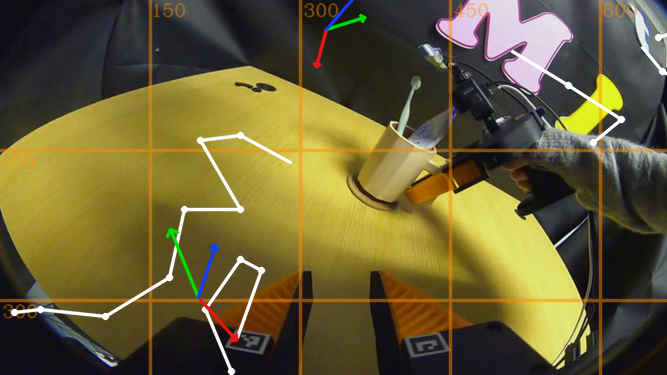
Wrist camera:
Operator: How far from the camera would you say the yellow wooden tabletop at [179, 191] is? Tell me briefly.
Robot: Its depth is about 217 millimetres.
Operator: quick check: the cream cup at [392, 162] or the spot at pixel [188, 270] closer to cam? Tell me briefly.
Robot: the spot at pixel [188, 270]
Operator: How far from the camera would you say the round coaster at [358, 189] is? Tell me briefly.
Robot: The camera is 353 millimetres from the round coaster at [358, 189].
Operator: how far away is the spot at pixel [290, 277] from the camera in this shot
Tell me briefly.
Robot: Around 138 millimetres.
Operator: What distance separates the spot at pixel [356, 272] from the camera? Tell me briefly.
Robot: It's roughly 238 millimetres from the lens.
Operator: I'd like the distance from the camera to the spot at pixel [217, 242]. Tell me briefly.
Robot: 199 millimetres, roughly.
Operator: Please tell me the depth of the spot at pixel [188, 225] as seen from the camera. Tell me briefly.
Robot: About 195 millimetres.
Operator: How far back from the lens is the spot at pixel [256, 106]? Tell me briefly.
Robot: Roughly 437 millimetres.
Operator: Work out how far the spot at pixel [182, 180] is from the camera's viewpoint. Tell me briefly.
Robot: 229 millimetres or so.
